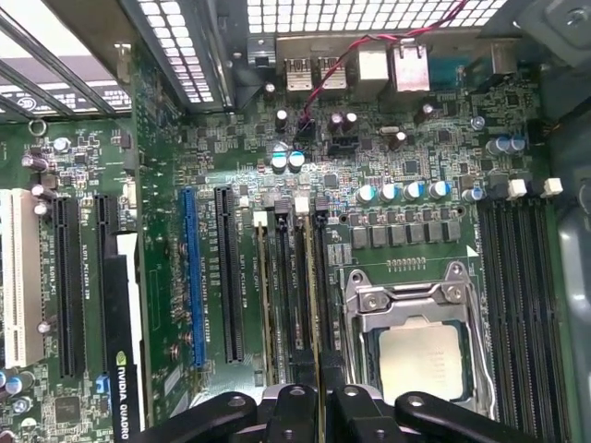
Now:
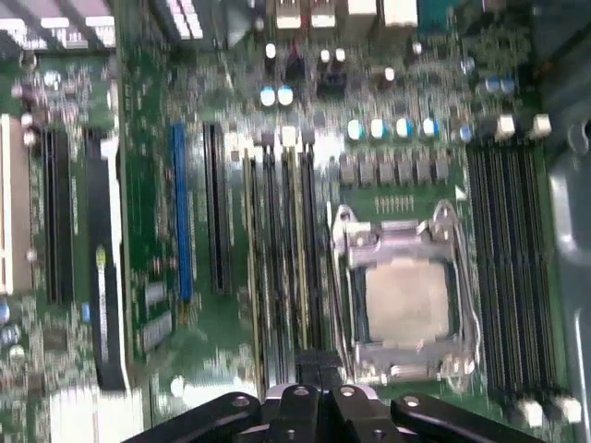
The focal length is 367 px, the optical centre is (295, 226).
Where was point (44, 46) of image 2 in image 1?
[54, 112]
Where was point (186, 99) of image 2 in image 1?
[196, 161]
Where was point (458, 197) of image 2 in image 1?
[470, 256]
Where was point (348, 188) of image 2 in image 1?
[360, 249]
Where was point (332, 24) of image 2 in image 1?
[343, 86]
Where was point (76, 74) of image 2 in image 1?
[85, 138]
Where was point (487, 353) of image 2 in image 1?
[501, 413]
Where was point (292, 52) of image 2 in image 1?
[303, 116]
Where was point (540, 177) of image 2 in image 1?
[551, 235]
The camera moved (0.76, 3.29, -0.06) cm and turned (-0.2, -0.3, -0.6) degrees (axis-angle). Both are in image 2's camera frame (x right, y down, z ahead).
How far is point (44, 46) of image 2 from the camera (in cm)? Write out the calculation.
In image 1: (54, 112)
Lens distortion: small
With the camera's turn undone = (54, 112) rotated by (0.2, 0.3, 0.6) degrees = (58, 108)
Disparity in y = 108 - 46 = 62 px
Pixels from centre = 108 - 226 = -118 px
Depth = (focal length × move down - pixels from centre × move ahead) / disparity = (367 × 3.29 - (-118) × (-0.06)) / 62 = (1207.43 - 7.08) / 62 = 1200.35 / 62 = 19.4 cm
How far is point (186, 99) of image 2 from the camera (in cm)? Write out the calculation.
In image 1: (196, 161)
Lens distortion: small
With the camera's turn undone = (196, 161) rotated by (0.2, 0.3, 0.6) degrees = (199, 159)
Disparity in y = 159 - 99 = 60 px
Pixels from centre = 159 - 226 = -67 px
Depth = (focal length × move down - pixels from centre × move ahead) / disparity = (367 × 3.29 - (-67) × (-0.06)) / 60 = (1207.43 - 4.02) / 60 = 1203.41 / 60 = 20.1 cm
